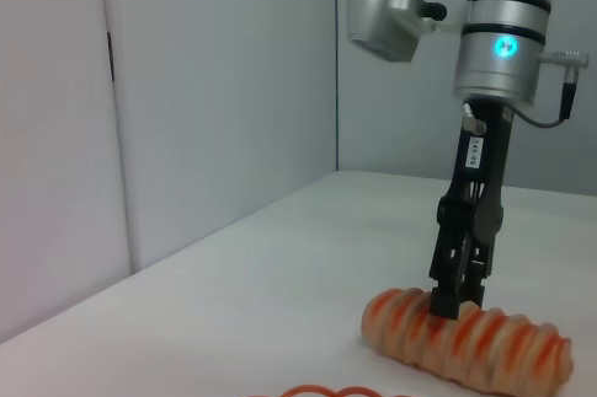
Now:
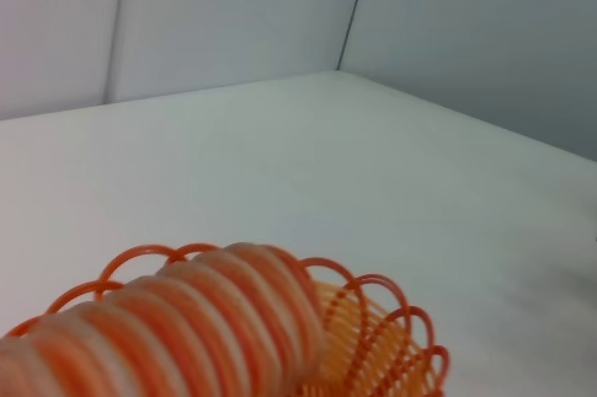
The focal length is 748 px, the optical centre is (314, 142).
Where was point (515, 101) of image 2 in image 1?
[511, 158]
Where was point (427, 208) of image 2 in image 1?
hidden
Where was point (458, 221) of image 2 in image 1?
hidden
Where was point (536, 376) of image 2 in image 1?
out of view
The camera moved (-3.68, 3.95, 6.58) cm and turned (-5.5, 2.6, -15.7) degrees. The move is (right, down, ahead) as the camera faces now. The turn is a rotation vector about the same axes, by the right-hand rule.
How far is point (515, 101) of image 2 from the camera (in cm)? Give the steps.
Match in image 1: (511, 158)
Lens distortion: small
With the camera's turn undone = (511, 158) rotated by (5.5, -2.6, 15.7) degrees = (474, 135)
Shift in x = 474 − 515 = -41 px
Pixels from centre = 474 − 314 = 160 px
Depth = (focal length × move right − pixels from centre × move ahead) / shift = (748 × (-3.68) − 160 × 6.58) / (-41) = (-2752.64 − 1052.8) / (-41) = -3805.44 / (-41) = 92.8 cm
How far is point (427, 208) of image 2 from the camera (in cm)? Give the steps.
Match in image 1: hidden, so can't triangulate
Estimated depth ≈ 53.9 cm
